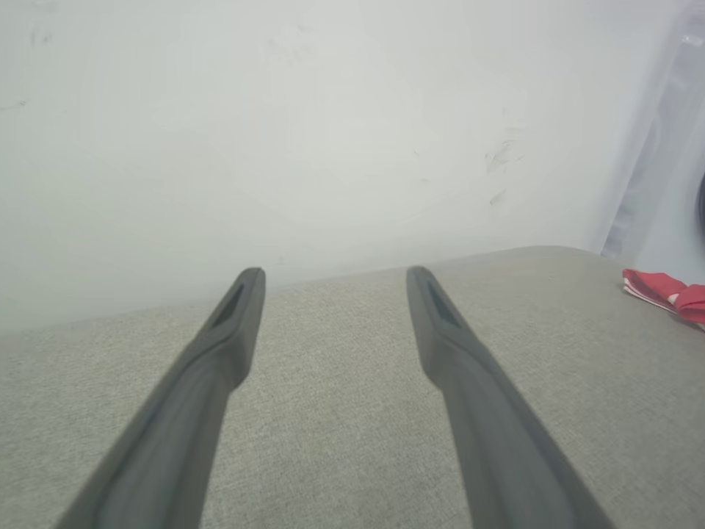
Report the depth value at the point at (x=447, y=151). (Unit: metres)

~0.66 metres

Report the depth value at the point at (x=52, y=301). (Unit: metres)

~0.47 metres

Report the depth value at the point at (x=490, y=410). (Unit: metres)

~0.06 metres

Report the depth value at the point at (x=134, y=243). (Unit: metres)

~0.49 metres

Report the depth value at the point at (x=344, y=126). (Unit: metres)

~0.55 metres

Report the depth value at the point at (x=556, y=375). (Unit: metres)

~0.30 metres

